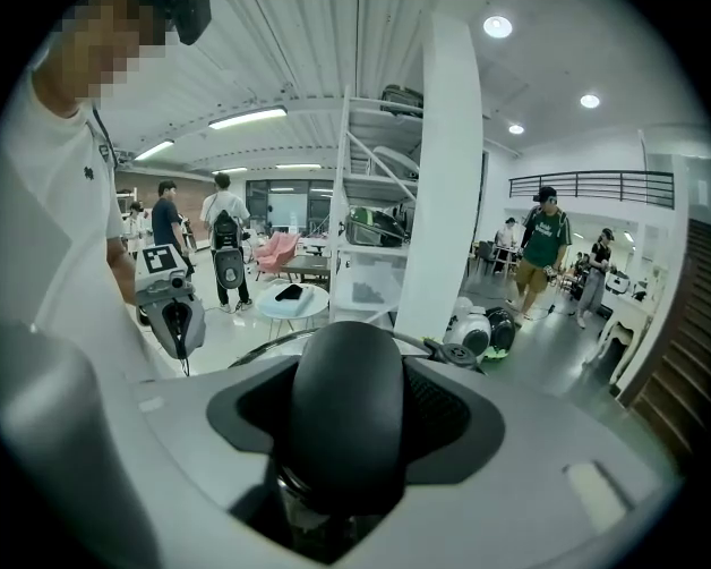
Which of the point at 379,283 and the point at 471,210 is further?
the point at 379,283

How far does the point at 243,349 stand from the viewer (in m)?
1.449

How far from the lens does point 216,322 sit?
172.6cm

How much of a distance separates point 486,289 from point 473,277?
31.30 inches

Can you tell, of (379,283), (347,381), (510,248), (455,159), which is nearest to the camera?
(347,381)

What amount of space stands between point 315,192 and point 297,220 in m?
1.184

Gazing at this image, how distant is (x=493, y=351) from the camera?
3.413ft

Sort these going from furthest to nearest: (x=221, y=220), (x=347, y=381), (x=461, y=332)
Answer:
(x=221, y=220) → (x=461, y=332) → (x=347, y=381)

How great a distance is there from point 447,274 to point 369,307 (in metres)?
0.591

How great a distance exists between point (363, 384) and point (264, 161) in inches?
222.20

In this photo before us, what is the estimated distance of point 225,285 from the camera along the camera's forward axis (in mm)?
1670

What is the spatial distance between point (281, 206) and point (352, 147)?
5.168 metres

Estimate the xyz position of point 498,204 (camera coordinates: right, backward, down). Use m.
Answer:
(5.167, -4.726, -2.826)

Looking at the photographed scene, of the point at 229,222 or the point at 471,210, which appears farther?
the point at 229,222

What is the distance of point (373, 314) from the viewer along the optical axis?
48.55 inches

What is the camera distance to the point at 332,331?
0.109m

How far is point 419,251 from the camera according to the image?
0.829 meters

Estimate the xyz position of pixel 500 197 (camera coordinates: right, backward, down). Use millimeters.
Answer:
(5292, -4659, -3093)

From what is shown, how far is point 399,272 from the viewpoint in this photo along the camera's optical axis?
1.194m

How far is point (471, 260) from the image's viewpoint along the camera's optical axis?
3999 mm

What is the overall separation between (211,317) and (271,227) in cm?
494.4

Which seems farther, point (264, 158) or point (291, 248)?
point (264, 158)

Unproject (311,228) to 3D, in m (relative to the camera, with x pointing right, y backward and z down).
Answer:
(-1.544, -5.761, -1.980)
